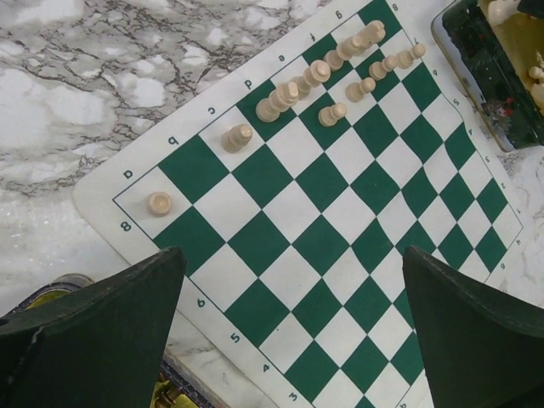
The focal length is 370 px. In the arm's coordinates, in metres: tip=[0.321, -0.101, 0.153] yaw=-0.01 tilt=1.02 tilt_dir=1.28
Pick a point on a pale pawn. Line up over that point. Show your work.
Pale pawn: pixel (332, 112)
Going straight down, the gripper lands at: (220, 248)
Gap right in the image ≈ 0.081 m
Gap up in the image ≈ 0.108 m
Image right, in the arm's axes = (cos(yaw), sin(yaw)) = (cos(-0.01), sin(-0.01)) = (1.000, -0.010)
Image up, in the arm's axes = (-sin(yaw), cos(yaw)) = (0.010, 1.000)
Move = gap right × image right + gap up × image up = 0.081 × (1.000, -0.010) + 0.108 × (0.010, 1.000) = (0.082, 0.107) m
Goal = tip + move = (0.321, -0.101) + (0.082, 0.107) = (0.403, 0.006) m
Distance to move = √(0.082² + 0.107²) = 0.135 m
Lined up to begin with (within 0.02 m)? 0.135 ≥ 0.02, so no
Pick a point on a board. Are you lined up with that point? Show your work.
Board: pixel (300, 212)
Going straight down, the gripper lands at: (220, 248)
Gap right in the image ≈ 0.064 m
Gap up in the image ≈ 0.029 m
Image right, in the arm's axes = (cos(yaw), sin(yaw)) = (cos(-0.01), sin(-0.01)) = (1.000, -0.010)
Image up, in the arm's axes = (-sin(yaw), cos(yaw)) = (0.010, 1.000)
Move = gap right × image right + gap up × image up = 0.064 × (1.000, -0.010) + 0.029 × (0.010, 1.000) = (0.064, 0.028) m
Goal = tip + move = (0.321, -0.101) + (0.064, 0.028) = (0.385, -0.073) m
Distance to move = √(0.064² + 0.028²) = 0.070 m
Lined up (within 0.02 m)? 0.070 ≥ 0.02, so no
